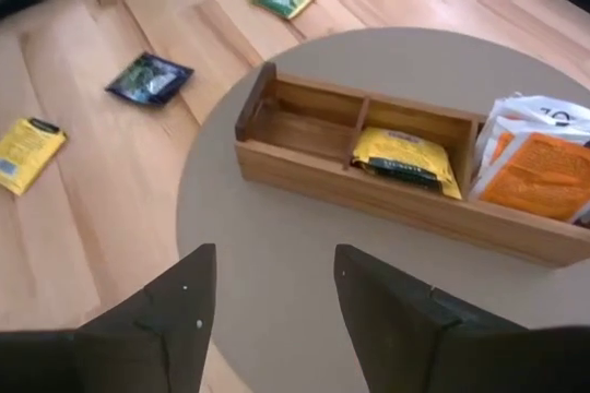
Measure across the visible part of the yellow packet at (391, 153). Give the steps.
True size ≈ 6.9 cm
Endpoints: (355, 142), (453, 173)
Size in pixels = √((453 - 355)² + (173 - 142)²) = 103 px
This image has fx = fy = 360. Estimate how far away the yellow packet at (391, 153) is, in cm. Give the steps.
Distance from the camera = focal length · true size / size in pixels = 360 · 6.9 / 103 = 24.1 cm
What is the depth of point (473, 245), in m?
0.258
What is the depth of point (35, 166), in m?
0.333
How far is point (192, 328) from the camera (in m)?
0.074
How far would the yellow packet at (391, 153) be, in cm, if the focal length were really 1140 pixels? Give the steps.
Distance from the camera = focal length · true size / size in pixels = 1140 · 6.9 / 103 = 76.4 cm
